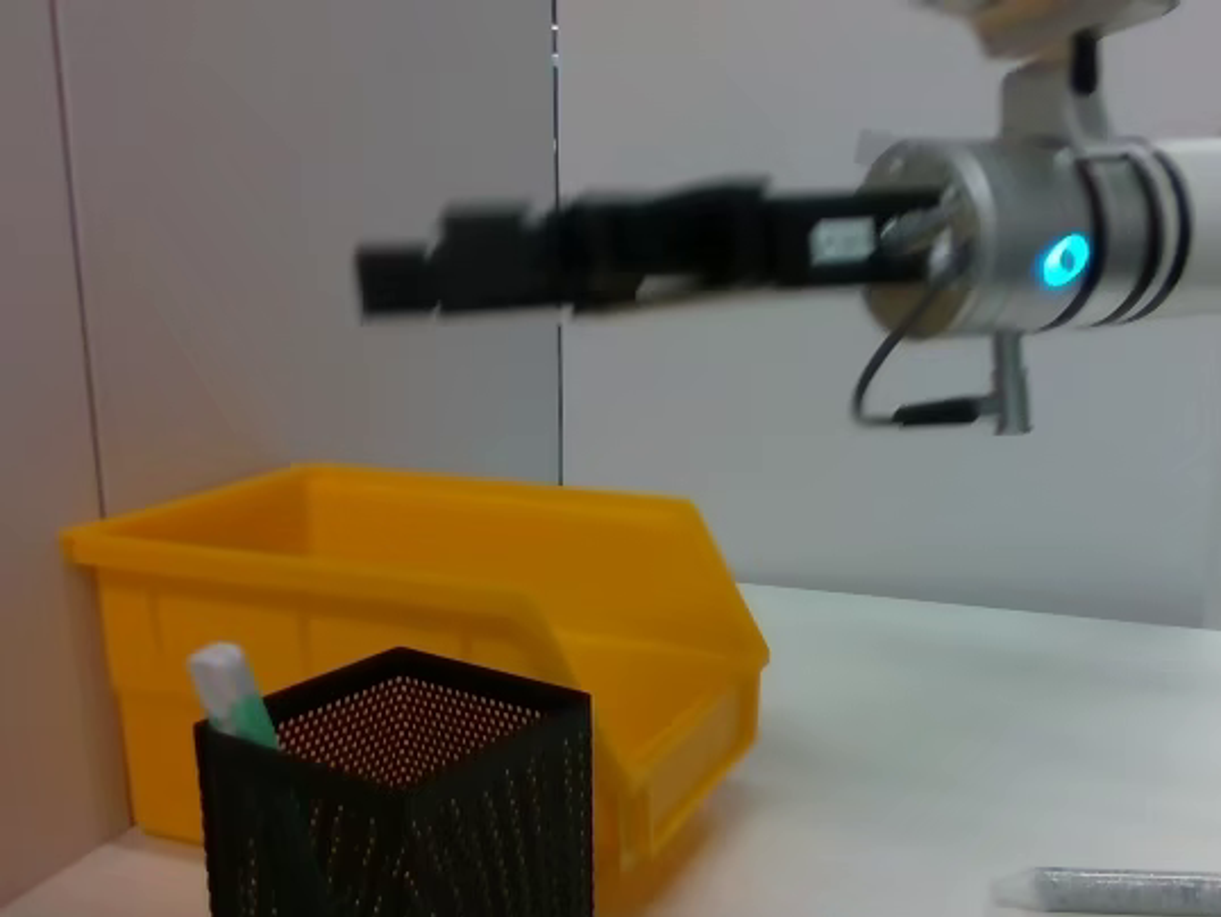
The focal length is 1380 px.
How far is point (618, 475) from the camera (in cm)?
88.5
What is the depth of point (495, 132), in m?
0.768
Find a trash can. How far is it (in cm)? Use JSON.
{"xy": [457, 591], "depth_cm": 43.3}
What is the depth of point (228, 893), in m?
0.351
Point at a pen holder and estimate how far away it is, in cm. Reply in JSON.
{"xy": [411, 888], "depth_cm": 31.6}
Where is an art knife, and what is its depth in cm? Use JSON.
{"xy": [1192, 897], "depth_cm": 47.4}
